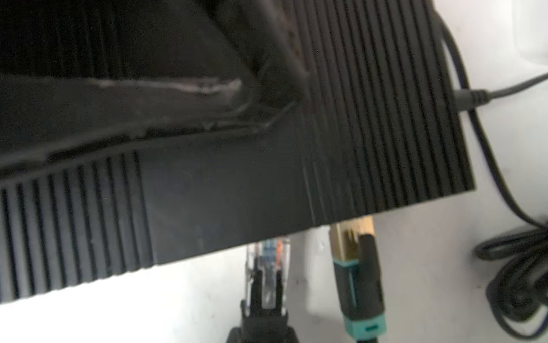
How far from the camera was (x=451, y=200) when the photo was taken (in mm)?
116

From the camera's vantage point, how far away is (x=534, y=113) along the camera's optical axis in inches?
4.96

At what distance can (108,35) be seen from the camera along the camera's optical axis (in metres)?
0.071

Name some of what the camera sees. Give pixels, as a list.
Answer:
- clear plug (266,266)

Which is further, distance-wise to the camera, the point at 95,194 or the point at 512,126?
the point at 512,126

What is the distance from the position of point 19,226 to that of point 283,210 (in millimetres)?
60

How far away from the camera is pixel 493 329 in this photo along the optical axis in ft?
0.376

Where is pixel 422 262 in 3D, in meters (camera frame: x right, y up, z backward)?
(0.056, -0.032, -0.112)

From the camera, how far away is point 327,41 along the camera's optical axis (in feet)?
0.266

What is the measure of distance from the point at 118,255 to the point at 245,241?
30 mm

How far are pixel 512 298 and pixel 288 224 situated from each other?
0.089 m

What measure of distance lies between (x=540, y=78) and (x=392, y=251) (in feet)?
0.315

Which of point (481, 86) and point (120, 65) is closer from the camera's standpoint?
point (120, 65)

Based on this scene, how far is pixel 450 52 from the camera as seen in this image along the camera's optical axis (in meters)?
0.122

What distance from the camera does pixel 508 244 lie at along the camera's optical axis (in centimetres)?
11.5

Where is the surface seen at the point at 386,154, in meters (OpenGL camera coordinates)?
(0.031, 0.004, -0.083)

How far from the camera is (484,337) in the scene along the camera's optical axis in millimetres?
114
